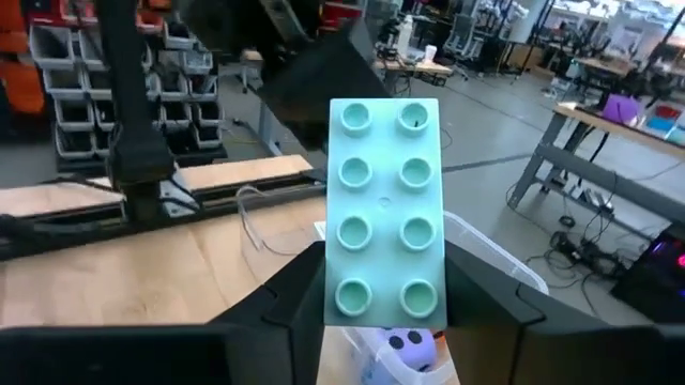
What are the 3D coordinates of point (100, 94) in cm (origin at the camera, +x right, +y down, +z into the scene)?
(-126.7, -51.7, 177.7)

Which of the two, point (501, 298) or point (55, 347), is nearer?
point (55, 347)

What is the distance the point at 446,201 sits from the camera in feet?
8.592

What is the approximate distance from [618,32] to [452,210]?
403.9 cm

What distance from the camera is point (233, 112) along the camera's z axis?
2928 mm

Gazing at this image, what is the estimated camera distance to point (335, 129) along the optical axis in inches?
4.03

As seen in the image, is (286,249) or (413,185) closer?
(413,185)

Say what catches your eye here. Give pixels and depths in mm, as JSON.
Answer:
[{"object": "pale green brick", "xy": [386, 209], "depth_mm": 95}]

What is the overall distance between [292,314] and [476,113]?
16.766ft

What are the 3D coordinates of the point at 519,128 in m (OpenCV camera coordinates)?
(2.304, -0.863, 4.536)

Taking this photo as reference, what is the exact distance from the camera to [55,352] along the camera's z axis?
0.034 metres

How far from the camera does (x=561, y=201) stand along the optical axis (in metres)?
2.992

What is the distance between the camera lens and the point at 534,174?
2599mm

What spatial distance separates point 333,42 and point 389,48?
2.874 m

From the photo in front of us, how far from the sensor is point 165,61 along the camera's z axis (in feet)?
6.340

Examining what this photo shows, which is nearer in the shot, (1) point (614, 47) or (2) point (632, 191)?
(2) point (632, 191)

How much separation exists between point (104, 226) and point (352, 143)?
55.5 centimetres

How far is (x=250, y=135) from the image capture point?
2.666 meters
